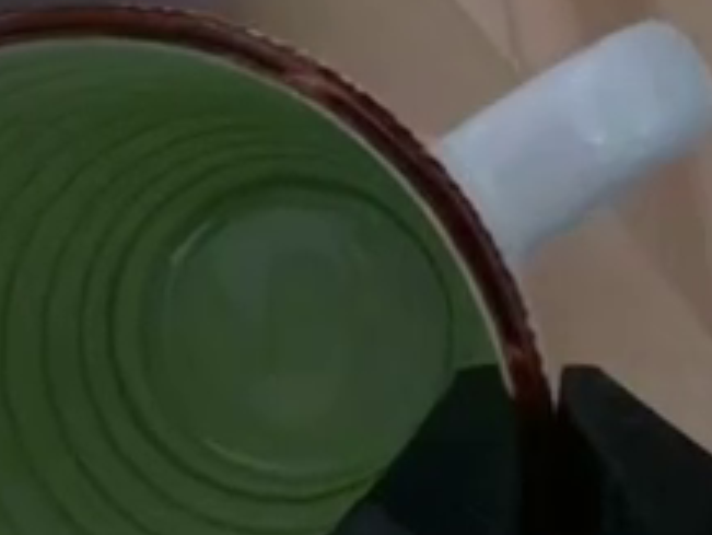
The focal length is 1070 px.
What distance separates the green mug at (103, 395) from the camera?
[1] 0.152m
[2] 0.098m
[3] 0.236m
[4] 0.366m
[1] 0.152m
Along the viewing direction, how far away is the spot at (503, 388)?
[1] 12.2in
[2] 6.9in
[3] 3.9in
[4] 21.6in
[3] 3.9in
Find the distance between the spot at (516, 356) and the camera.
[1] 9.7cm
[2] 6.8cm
[1] 9.7cm
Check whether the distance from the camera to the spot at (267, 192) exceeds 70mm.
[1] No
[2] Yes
[2] Yes
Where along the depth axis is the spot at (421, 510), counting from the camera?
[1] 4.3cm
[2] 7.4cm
[2] 7.4cm
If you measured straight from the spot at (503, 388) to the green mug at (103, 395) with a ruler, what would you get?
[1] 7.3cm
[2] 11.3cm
[1] 7.3cm
